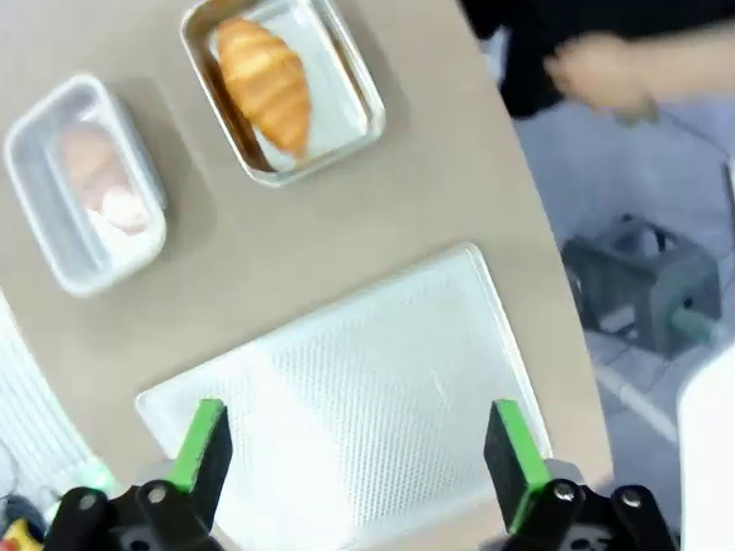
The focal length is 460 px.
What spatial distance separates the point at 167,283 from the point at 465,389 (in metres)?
0.337

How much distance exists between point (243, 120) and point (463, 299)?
10.88 inches

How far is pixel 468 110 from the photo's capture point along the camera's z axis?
1.388 feet

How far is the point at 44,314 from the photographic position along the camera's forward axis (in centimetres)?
43.9

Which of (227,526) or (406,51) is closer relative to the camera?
(406,51)

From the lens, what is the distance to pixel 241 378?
1.534 ft

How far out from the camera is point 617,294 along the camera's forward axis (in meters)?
1.129

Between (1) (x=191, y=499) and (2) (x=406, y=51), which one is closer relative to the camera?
(1) (x=191, y=499)

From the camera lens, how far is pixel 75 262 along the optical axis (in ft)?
1.297

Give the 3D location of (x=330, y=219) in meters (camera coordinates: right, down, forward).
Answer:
(-0.036, -0.053, 0.438)

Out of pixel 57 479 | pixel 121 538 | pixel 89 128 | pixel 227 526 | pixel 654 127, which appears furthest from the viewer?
pixel 654 127

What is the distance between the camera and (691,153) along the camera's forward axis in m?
1.342

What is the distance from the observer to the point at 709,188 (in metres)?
1.373

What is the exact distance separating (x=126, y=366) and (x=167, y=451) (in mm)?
110

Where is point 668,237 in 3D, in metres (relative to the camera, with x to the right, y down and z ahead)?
(0.877, -0.114, 1.141)

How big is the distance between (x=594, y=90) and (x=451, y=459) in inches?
17.27

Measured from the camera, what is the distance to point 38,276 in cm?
42.9

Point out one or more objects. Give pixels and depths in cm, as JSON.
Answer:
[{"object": "tray", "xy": [357, 385], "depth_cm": 47.8}]
